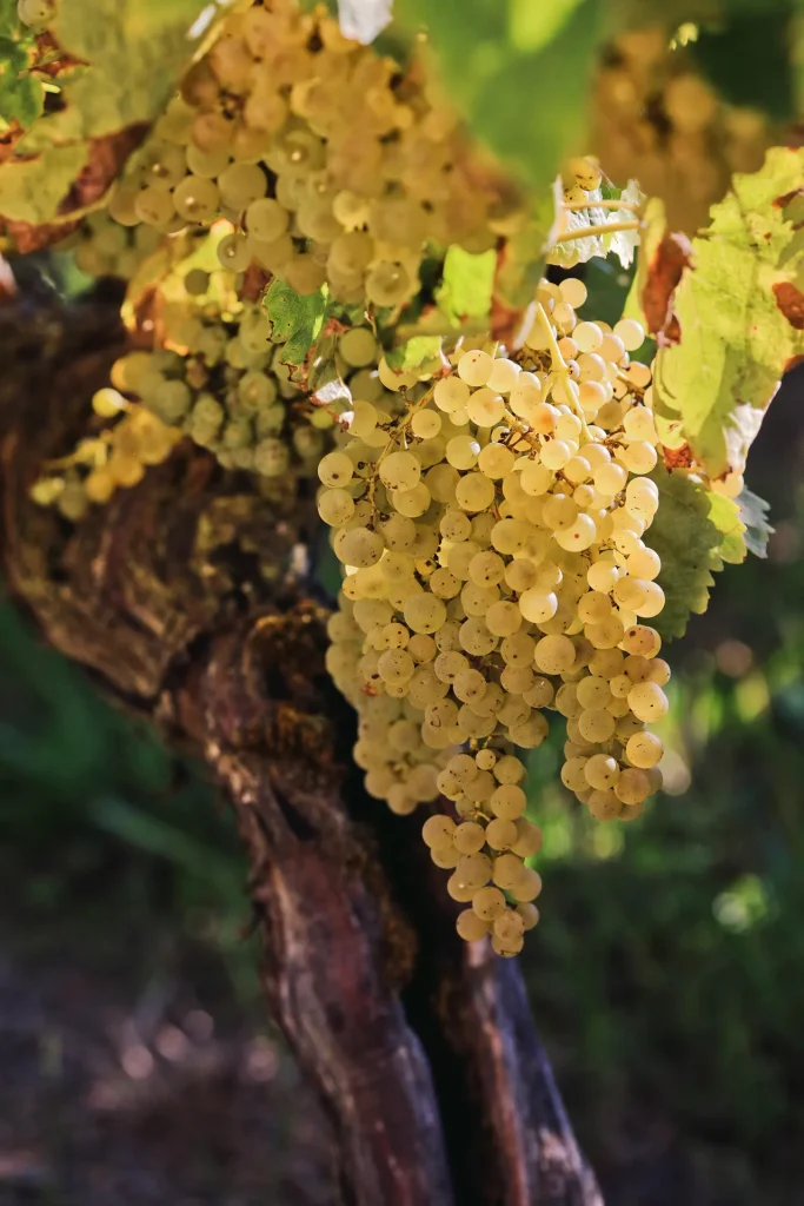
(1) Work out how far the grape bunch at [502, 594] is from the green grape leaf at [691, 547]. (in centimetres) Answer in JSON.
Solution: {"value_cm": 8.3}
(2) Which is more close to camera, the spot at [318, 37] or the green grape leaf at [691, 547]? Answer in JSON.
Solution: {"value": "spot at [318, 37]"}
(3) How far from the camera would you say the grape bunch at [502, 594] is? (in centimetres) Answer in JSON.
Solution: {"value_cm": 65.9}
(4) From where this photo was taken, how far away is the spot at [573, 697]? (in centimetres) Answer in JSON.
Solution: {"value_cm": 66.3}
